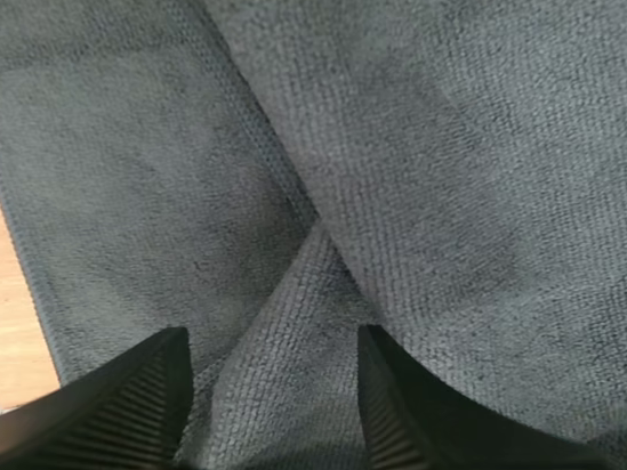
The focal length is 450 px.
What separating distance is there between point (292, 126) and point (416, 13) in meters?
0.05

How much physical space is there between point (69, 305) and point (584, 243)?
176mm

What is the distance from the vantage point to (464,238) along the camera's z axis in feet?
0.45

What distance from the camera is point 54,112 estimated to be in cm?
14.7

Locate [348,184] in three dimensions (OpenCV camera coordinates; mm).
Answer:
(10, -15, 129)

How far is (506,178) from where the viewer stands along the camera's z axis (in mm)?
133

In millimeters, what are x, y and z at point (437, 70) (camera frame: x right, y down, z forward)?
(36, -48, 128)

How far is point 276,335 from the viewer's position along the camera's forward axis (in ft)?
0.44

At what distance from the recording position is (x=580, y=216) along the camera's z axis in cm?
13.3

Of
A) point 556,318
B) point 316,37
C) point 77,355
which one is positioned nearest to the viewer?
point 316,37

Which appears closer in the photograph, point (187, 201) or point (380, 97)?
point (380, 97)

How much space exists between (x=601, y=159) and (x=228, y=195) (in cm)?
11.4

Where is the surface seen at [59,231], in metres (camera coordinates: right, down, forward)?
(-0.089, -0.001, 0.156)

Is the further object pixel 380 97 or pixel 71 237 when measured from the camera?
pixel 71 237

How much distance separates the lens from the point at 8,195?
0.510 feet

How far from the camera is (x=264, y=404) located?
0.448ft

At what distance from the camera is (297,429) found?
14.4 centimetres

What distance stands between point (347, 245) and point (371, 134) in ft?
0.11

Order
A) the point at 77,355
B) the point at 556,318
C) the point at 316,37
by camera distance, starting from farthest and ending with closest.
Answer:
the point at 77,355
the point at 556,318
the point at 316,37

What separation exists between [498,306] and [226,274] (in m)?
0.09

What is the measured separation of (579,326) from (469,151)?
68mm

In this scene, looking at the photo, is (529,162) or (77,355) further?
(77,355)

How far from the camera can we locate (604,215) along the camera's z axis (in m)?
0.13
